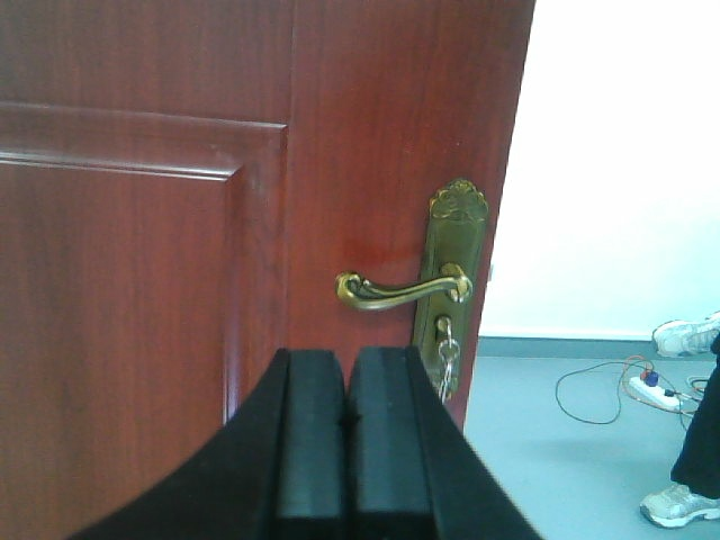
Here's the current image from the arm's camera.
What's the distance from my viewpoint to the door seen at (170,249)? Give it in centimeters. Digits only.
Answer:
51.2
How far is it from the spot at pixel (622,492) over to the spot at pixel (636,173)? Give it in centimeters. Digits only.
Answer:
146.9
